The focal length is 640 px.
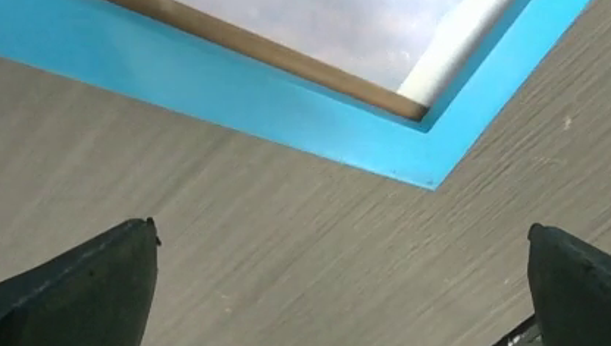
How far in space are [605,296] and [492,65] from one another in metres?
0.11

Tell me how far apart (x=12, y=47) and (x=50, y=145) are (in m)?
0.04

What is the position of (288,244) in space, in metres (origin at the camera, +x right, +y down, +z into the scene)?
(-0.006, 0.027, 0.248)

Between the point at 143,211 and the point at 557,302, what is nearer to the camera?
the point at 557,302

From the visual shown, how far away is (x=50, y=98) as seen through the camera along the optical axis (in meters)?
0.18

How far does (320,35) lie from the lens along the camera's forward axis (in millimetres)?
179

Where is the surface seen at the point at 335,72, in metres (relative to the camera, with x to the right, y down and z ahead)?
(0.009, -0.030, 0.187)

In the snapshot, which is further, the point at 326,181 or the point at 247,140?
the point at 326,181

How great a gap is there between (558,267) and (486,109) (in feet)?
0.29

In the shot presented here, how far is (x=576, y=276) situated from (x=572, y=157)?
0.17m

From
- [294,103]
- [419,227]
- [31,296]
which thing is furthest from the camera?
[419,227]

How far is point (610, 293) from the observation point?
9.9 cm

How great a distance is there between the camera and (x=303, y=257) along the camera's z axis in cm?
25.7

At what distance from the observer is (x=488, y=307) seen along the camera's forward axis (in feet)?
1.08

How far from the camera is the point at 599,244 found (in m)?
0.32

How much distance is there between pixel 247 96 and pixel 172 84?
2.1 centimetres

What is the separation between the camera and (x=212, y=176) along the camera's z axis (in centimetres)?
21.4

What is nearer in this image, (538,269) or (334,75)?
(538,269)

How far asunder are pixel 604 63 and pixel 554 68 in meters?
0.02

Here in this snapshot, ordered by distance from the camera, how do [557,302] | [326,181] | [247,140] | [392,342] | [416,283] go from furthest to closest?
[392,342] > [416,283] > [326,181] > [247,140] > [557,302]

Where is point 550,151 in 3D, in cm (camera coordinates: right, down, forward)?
(10.3, -0.9, 25.9)

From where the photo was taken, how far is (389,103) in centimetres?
19.9

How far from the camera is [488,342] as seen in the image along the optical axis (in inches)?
13.99
